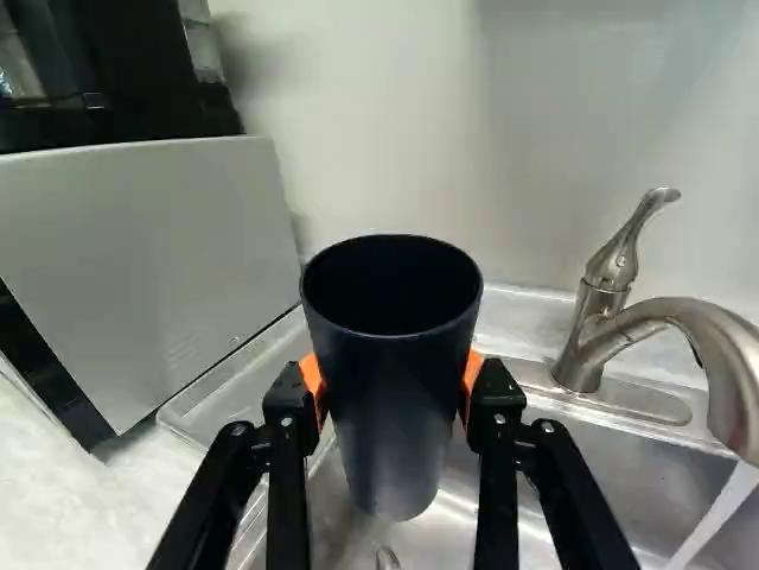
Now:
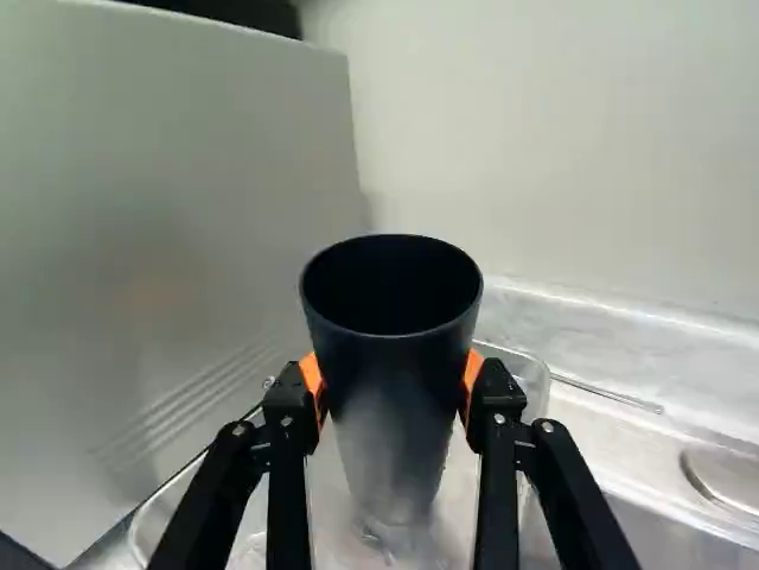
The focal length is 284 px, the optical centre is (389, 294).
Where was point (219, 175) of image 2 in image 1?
[200, 219]
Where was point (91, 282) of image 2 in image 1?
[141, 277]
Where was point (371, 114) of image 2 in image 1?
[294, 165]
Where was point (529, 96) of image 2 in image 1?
[382, 161]
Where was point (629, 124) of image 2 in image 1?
[432, 178]
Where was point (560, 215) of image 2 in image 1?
[411, 228]
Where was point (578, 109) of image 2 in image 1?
[407, 170]
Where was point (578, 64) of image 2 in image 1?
[402, 146]
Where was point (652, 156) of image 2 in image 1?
[446, 195]
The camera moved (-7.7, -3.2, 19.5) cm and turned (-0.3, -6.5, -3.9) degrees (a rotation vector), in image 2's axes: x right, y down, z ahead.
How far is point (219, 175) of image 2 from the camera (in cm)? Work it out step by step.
Match in image 1: (200, 219)
Lens distortion: small
With the camera's turn undone = (200, 219) rotated by (0.3, 6.5, 3.9) degrees = (248, 211)
Disparity in y = 211 − 175 = 36 px
Pixels from centre = 211 − 294 = -83 px
Depth = (focal length × move down − pixels from centre × move ahead) / disparity = (284 × (-3.2) − (-83) × 19.5) / 36 = (-908.8 − (-1618.5)) / 36 = 709.7 / 36 = 19.7 cm
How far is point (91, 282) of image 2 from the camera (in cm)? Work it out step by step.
Match in image 1: (141, 277)
Lens distortion: small
With the camera's turn undone = (141, 277) rotated by (0.3, 6.5, 3.9) degrees = (194, 263)
Disparity in x = 194 − 91 = 103 px
Pixels from centre = 194 − 389 = -195 px
Depth = (focal length × move right − pixels from centre × move ahead) / disparity = (284 × (-7.7) − (-195) × 19.5) / 103 = (-2186.8 − (-3802.5)) / 103 = 1615.7 / 103 = 15.7 cm
